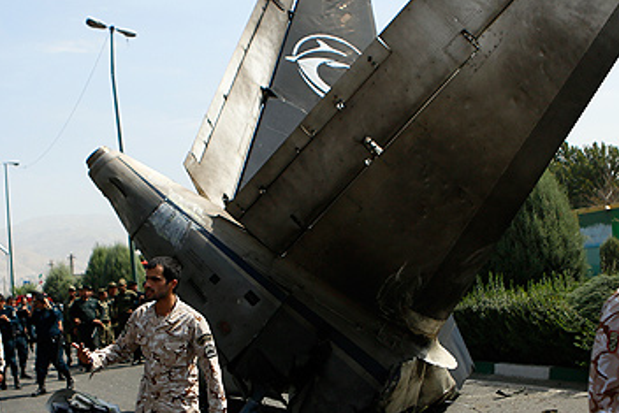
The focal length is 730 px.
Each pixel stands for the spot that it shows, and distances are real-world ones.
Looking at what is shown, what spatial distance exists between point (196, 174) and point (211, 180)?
0.80ft

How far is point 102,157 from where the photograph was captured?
908 cm

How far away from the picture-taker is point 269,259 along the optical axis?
737cm

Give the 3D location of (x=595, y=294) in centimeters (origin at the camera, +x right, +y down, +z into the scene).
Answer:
(423, 131, 1069)

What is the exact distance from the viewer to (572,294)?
437 inches

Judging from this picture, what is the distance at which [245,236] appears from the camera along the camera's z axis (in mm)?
7838

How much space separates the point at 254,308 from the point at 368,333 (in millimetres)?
1162

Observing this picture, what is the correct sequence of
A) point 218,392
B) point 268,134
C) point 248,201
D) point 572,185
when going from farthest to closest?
point 572,185, point 268,134, point 248,201, point 218,392

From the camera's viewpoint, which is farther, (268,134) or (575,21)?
(268,134)

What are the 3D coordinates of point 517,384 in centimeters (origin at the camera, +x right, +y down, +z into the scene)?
(319, 272, 1096)

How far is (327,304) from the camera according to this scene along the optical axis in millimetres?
6955

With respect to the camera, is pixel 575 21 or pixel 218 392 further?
pixel 575 21

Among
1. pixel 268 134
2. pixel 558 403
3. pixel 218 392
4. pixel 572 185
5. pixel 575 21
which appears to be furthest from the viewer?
pixel 572 185

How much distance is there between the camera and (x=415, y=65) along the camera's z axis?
585cm

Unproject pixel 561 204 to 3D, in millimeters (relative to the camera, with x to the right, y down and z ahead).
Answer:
(5376, -25, 15530)

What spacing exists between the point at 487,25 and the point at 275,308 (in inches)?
126

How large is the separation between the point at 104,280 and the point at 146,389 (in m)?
67.1

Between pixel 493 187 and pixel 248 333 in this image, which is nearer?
pixel 493 187

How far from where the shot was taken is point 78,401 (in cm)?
830

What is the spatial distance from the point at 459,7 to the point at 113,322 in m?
14.4

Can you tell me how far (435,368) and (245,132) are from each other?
5656mm

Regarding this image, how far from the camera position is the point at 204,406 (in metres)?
7.64

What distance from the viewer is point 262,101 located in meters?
12.0
